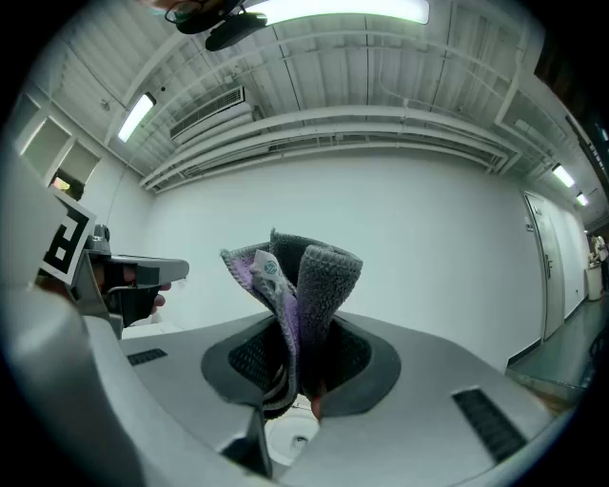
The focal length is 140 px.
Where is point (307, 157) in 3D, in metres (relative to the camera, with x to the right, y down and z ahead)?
(0.029, -0.977, 1.533)

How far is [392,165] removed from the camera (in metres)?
1.26

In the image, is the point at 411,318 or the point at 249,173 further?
the point at 249,173

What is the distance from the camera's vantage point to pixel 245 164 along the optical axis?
1.60 metres

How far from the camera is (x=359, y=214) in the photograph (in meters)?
1.17

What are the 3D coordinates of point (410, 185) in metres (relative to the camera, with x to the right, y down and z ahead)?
(1.013, -0.540, 1.146)

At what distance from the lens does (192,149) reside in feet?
4.40

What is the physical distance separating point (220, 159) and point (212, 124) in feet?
1.72

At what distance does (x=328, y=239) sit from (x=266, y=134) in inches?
49.18

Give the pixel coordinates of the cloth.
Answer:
(304, 272)

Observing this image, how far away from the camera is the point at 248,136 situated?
1.35 metres

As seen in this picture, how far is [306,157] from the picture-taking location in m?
1.54

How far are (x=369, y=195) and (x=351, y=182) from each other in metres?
0.23

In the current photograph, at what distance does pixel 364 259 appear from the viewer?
1.04 meters

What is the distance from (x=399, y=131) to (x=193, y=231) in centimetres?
254.2

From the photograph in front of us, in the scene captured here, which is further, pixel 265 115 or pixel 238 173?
pixel 238 173

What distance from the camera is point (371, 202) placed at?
1.18 meters

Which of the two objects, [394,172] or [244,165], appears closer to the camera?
[394,172]
